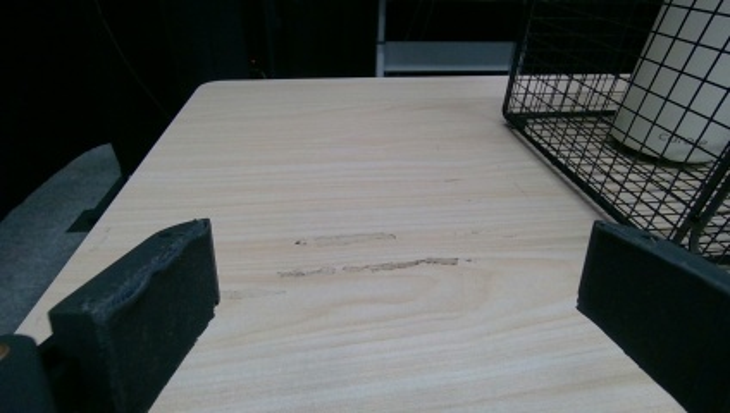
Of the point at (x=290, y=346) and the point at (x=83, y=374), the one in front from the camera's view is the point at (x=83, y=374).
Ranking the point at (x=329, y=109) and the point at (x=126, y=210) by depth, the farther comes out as the point at (x=329, y=109).
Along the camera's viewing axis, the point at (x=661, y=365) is 6.5 cm out.
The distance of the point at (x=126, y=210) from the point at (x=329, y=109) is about 23.5 cm.
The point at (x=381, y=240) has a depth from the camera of 22.9 cm.
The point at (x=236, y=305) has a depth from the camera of 18.5 cm.
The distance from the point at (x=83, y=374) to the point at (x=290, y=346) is 11.6 cm.
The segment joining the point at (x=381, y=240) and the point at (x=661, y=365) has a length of 17.0 cm.
